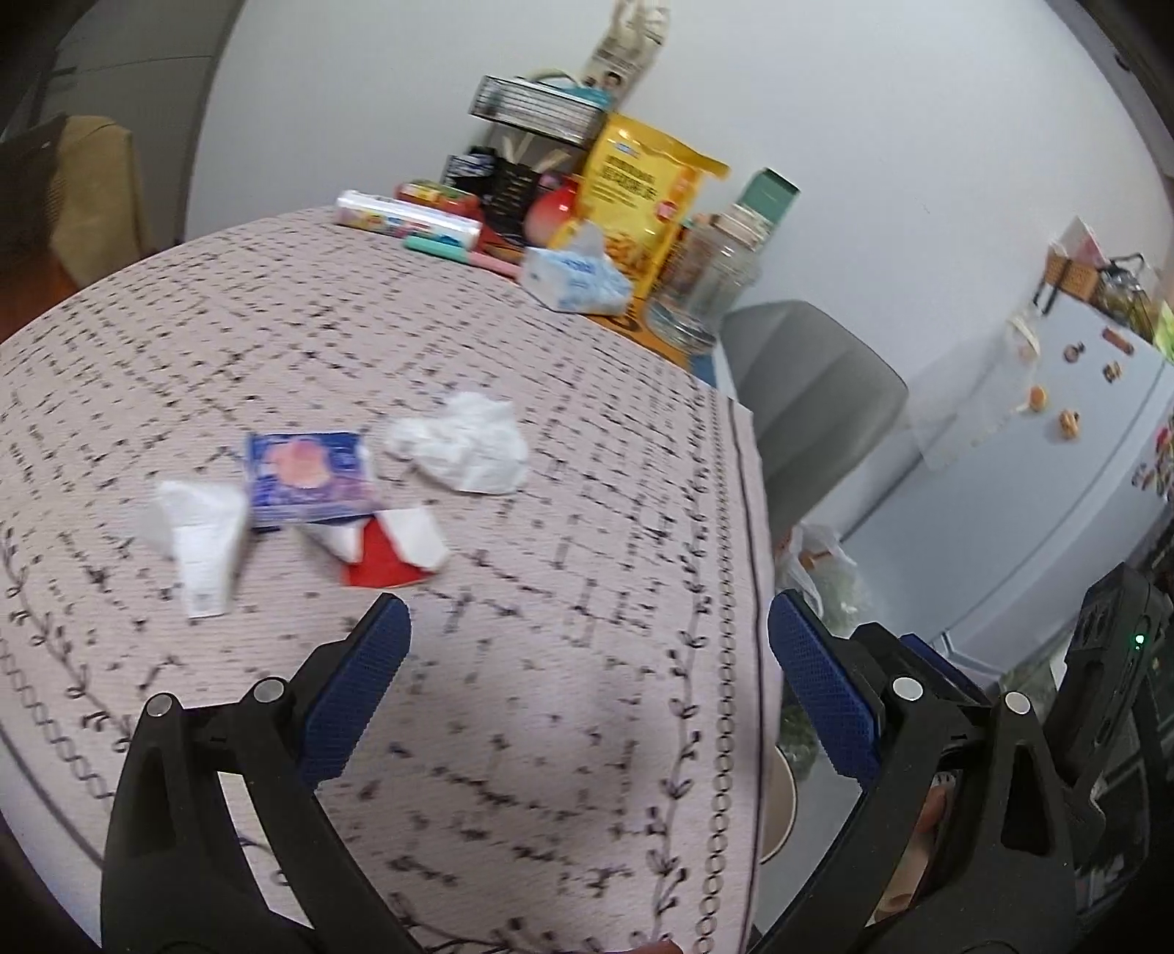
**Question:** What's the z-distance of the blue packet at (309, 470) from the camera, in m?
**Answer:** Roughly 0.193 metres

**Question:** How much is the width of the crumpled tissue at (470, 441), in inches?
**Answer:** Roughly 2.3 inches

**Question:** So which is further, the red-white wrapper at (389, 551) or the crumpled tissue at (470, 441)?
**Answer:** The crumpled tissue

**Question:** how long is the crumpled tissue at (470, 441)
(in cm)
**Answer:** Roughly 8.6 centimetres

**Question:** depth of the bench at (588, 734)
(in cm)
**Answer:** Roughly 18.5 centimetres

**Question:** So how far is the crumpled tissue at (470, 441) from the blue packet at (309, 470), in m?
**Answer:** Roughly 0.091 metres

